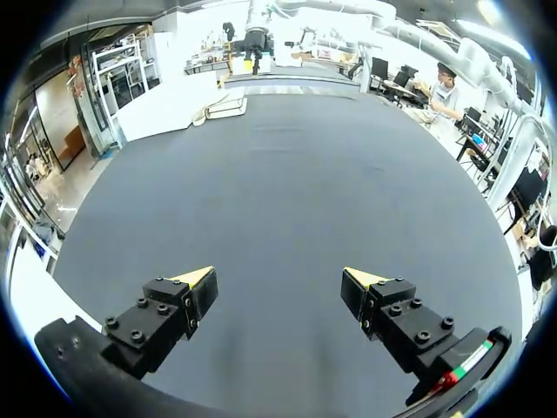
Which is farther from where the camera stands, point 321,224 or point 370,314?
point 321,224

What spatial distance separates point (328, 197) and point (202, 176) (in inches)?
10.30

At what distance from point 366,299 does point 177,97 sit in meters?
0.651

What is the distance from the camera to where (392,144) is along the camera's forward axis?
1.558ft

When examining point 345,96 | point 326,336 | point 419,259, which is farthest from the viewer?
point 345,96

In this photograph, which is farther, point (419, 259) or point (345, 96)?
point (345, 96)

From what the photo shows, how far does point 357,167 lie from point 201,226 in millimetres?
344

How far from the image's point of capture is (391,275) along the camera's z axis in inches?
8.82

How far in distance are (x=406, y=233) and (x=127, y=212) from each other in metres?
0.560

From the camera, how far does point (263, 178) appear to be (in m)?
0.358

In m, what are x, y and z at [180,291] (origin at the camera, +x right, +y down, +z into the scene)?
(-0.042, 0.036, 0.066)

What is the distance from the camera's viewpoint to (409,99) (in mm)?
2235

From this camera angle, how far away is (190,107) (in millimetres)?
524

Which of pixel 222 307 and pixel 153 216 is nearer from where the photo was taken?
pixel 222 307

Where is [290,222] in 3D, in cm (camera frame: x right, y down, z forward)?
(1.9, 2.3, 29.0)

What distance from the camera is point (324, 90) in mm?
864

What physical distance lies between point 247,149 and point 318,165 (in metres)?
0.175

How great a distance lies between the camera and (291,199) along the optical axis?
322 millimetres

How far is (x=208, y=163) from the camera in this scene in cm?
39.7

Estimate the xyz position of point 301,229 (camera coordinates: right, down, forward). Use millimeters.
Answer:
(36, 33, 282)

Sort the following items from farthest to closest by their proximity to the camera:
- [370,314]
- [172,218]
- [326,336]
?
[172,218] > [326,336] > [370,314]

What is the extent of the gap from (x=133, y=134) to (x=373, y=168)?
0.821 meters

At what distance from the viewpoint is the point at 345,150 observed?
43.1cm
